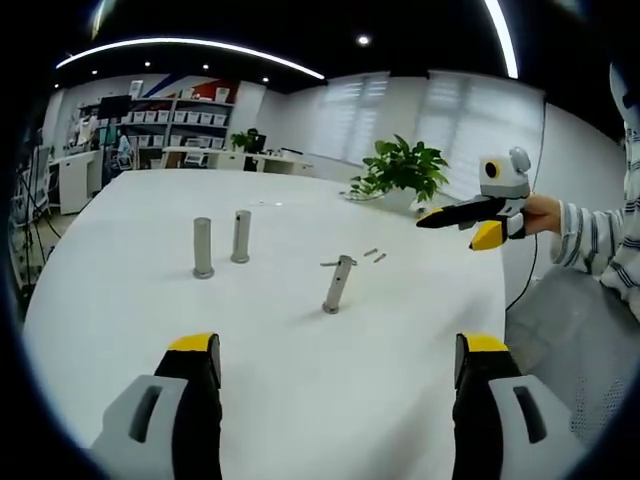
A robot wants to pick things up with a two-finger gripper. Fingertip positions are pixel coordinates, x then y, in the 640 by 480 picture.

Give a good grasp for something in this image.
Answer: [[320, 296], [353, 274]]

